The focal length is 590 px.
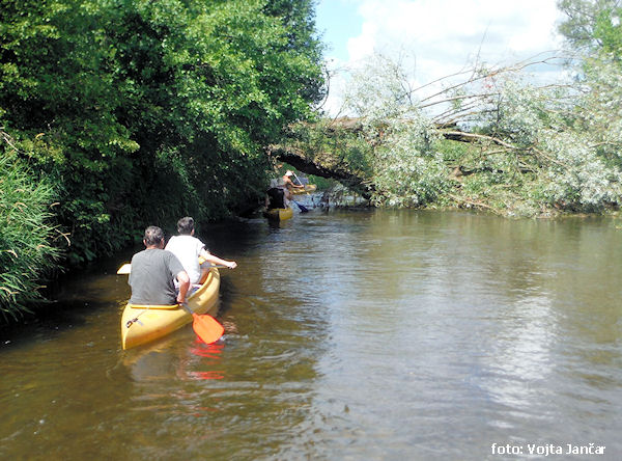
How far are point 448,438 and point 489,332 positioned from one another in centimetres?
310

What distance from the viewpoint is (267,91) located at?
14.1 meters

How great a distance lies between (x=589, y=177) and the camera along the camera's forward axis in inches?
739

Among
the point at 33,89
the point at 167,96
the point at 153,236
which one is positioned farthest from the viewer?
the point at 167,96

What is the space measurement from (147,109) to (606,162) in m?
15.8

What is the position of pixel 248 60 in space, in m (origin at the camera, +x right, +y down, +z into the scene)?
(-1.32, -3.57, 12.35)

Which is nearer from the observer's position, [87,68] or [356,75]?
[87,68]

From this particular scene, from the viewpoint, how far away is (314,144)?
23.3m

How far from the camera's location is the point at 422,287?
33.8 feet

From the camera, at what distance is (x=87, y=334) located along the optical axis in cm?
736

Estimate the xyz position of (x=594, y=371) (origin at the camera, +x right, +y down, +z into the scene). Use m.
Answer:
(2.99, 1.48, 6.19)

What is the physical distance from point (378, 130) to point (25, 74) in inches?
596

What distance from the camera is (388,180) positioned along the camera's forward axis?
21875 mm

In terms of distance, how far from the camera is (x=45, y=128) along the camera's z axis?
9.74 m

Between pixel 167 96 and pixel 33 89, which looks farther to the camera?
pixel 167 96

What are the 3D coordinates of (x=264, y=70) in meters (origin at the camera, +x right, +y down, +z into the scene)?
(-1.08, -3.76, 13.77)

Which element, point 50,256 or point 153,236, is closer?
point 153,236

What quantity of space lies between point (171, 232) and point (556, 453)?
11.8m

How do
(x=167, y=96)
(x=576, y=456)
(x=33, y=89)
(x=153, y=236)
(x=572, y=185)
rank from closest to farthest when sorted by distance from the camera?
(x=576, y=456) → (x=153, y=236) → (x=33, y=89) → (x=167, y=96) → (x=572, y=185)

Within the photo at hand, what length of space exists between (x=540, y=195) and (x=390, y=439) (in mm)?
17177

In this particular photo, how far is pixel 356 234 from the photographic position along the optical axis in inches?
669

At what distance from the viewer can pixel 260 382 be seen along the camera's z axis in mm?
5887

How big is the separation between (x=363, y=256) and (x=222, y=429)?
870 cm
